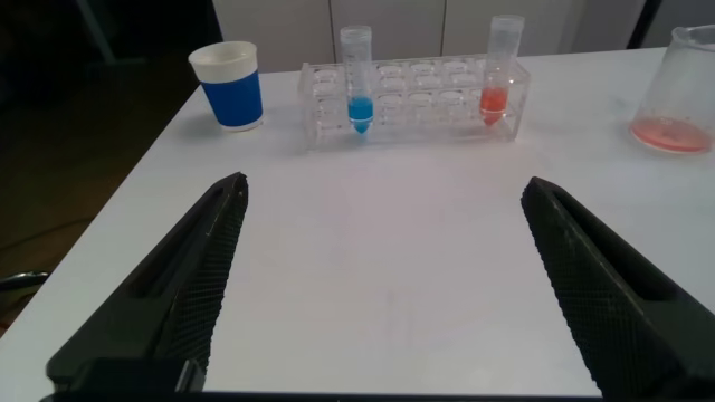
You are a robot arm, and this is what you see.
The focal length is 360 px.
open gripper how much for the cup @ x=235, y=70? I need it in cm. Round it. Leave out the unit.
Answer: 6
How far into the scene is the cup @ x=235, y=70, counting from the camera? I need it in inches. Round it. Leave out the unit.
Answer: 16
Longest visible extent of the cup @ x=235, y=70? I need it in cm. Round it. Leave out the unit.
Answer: 11
